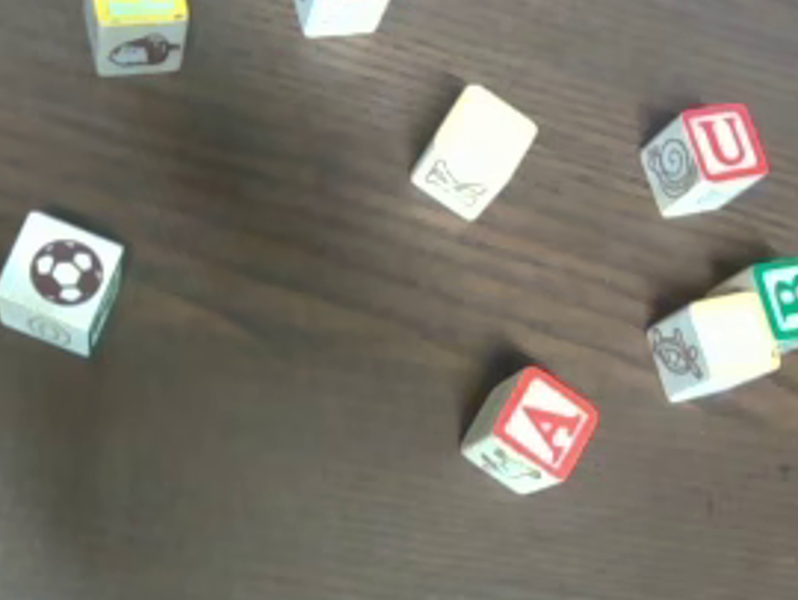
Q: Would sliding the J-marked block at x=707, y=155 a little rightward in the image bring it nearer to the wooden cube at x=462, y=169?
A: no
Q: With the camera looking straight north, which compass direction, west or east, leads from the wooden cube at x=462, y=169 toward the J-marked block at x=707, y=155?
A: east
